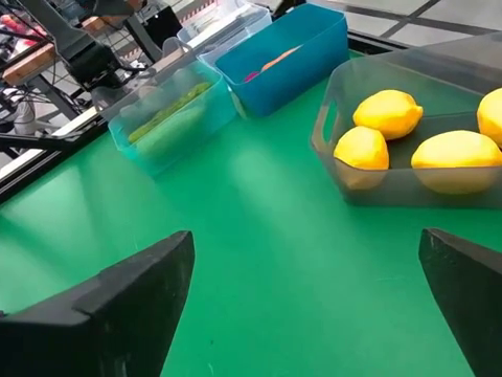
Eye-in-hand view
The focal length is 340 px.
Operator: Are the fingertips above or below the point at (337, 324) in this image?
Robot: above
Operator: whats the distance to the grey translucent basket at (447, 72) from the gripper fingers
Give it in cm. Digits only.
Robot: 32.6
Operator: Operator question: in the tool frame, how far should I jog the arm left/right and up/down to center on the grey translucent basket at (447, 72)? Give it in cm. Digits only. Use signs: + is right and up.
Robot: [16.9, 4.7]
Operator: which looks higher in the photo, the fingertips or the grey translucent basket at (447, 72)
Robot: the grey translucent basket at (447, 72)
